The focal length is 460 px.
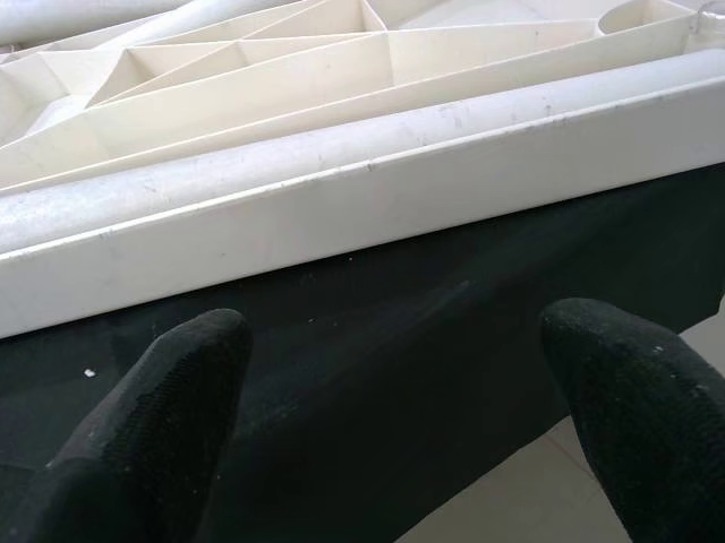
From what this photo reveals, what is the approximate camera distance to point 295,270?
17.7cm

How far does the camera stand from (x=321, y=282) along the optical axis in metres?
0.171

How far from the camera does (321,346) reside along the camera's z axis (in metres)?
0.154

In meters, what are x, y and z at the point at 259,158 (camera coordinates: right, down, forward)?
(-0.037, -0.038, 0.160)

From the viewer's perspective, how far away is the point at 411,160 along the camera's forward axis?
0.518 ft

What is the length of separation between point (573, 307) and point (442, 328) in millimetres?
68

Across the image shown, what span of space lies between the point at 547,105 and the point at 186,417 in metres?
0.146

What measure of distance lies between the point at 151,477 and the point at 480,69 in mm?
175

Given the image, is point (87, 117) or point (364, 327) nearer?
point (364, 327)

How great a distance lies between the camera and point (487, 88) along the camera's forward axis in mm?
182

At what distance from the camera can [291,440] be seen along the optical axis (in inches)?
5.61

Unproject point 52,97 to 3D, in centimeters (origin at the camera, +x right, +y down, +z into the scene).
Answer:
(-22.2, -12.2, 32.5)

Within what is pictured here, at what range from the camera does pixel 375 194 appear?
0.164 m

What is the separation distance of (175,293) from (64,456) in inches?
4.95

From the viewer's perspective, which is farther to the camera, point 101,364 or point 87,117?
point 87,117

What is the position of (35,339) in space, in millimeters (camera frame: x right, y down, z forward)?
(-126, 27, 175)

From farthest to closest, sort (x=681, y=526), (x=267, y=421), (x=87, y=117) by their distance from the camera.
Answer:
(x=87, y=117)
(x=267, y=421)
(x=681, y=526)

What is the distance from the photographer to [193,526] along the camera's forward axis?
0.070 m

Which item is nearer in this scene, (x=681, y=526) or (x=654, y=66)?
(x=681, y=526)

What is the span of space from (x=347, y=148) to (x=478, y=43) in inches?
4.38

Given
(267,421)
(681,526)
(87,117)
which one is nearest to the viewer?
(681,526)

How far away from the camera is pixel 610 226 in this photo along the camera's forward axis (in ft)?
0.561

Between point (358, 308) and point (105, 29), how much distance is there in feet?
1.230
